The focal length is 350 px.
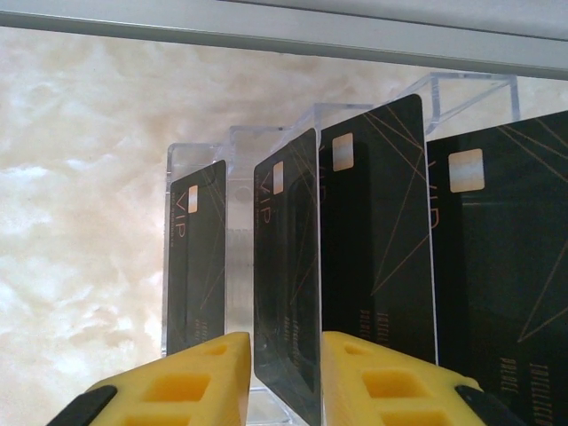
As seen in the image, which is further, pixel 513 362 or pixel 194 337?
pixel 194 337

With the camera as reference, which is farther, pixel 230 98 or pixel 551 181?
pixel 230 98

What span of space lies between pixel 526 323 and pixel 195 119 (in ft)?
0.51

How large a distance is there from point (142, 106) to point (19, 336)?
4.58 inches

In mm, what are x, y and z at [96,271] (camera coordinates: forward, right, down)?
(157, -85, 25)

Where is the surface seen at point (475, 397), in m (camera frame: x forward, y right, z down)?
(0.060, 0.033, 0.031)

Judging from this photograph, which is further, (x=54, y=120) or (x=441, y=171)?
(x=54, y=120)

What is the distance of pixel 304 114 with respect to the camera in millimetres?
182

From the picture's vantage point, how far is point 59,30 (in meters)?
0.18

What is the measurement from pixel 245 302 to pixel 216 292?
0.151ft

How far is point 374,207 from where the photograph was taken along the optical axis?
0.10 m

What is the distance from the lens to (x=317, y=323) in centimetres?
10.0

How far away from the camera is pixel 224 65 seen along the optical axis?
0.18 m

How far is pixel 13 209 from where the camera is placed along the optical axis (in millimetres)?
154

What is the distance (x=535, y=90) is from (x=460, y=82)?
0.168 ft

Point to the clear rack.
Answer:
(240, 266)

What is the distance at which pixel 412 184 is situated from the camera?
0.09 metres

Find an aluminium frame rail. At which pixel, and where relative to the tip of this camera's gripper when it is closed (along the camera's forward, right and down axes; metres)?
(355, 31), offset (0.119, 0.043, -0.149)

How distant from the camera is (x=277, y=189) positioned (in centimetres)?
12.4
